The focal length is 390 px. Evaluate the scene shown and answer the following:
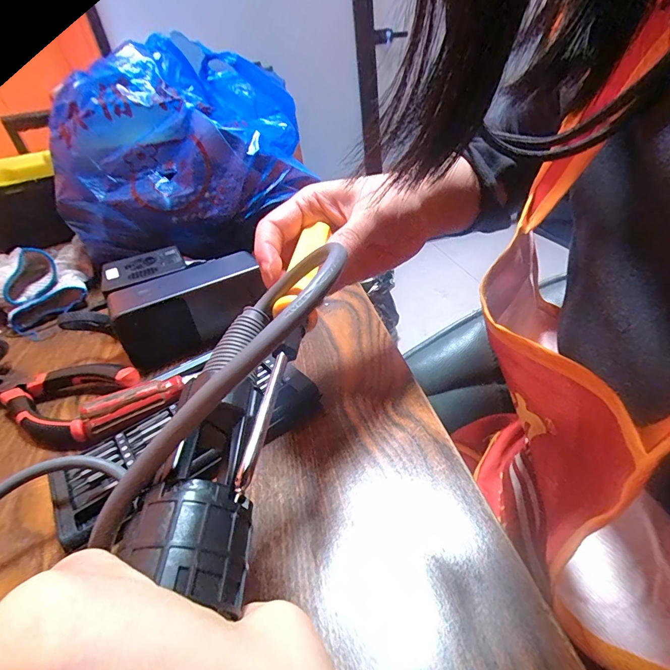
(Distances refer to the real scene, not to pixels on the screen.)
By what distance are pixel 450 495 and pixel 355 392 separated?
94 mm

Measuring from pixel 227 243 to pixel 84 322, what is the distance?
16.5 centimetres

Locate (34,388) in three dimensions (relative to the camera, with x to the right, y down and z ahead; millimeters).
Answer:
(-230, 41, 295)

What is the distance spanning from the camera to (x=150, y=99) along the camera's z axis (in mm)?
394

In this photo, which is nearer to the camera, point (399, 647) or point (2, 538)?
point (399, 647)

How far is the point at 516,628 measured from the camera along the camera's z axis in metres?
0.151

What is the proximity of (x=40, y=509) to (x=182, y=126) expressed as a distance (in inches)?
14.42

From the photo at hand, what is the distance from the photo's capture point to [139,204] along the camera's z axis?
408 mm

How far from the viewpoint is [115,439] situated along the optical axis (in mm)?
239

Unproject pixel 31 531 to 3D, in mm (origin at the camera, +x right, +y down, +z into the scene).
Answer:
(-164, 106, 209)

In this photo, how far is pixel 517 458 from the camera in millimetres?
305

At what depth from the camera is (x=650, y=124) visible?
0.166 meters

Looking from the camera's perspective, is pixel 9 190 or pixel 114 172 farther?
pixel 9 190

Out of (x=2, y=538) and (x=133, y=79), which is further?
(x=133, y=79)

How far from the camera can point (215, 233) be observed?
41.5cm

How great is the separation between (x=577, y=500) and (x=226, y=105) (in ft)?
1.858

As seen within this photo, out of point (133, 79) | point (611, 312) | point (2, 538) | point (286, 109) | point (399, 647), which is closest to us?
point (399, 647)

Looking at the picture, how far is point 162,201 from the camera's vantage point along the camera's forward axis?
1.325ft

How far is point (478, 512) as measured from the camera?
0.189 metres

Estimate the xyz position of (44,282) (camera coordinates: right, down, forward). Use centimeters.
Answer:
(-31.4, -5.7, 41.7)

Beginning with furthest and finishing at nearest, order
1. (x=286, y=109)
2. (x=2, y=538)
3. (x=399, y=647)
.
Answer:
1. (x=286, y=109)
2. (x=2, y=538)
3. (x=399, y=647)

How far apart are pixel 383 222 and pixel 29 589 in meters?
0.200

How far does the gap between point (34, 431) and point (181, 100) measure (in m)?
0.346
